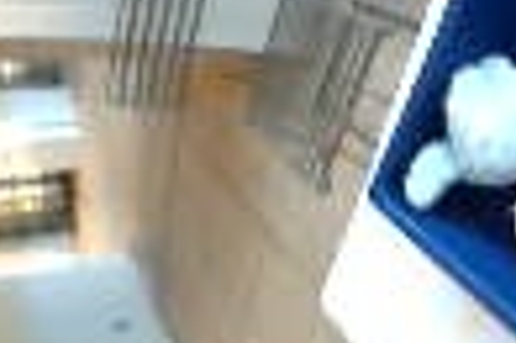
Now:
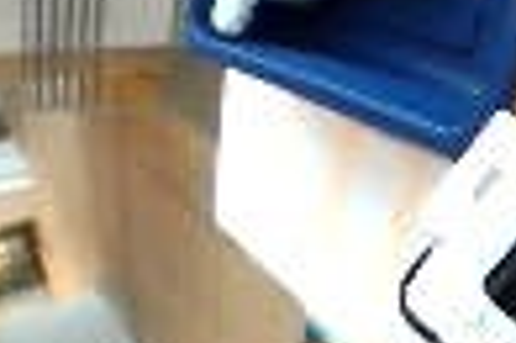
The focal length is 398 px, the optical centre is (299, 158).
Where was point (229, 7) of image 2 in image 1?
[427, 186]
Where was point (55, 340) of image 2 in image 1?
[76, 295]
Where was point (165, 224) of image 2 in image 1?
[212, 212]
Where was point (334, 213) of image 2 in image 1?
out of view
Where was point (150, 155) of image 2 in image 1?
[208, 143]
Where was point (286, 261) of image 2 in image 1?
out of view
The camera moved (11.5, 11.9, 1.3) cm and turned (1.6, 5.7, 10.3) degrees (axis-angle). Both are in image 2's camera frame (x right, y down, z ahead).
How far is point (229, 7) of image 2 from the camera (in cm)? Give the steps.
Match in image 1: (427, 186)
Lens distortion: too large to triangulate
Depth ≈ 26.9 cm
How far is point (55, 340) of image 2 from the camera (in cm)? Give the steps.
Match in image 1: (76, 295)
Lens distortion: too large to triangulate
Depth ≈ 324.6 cm
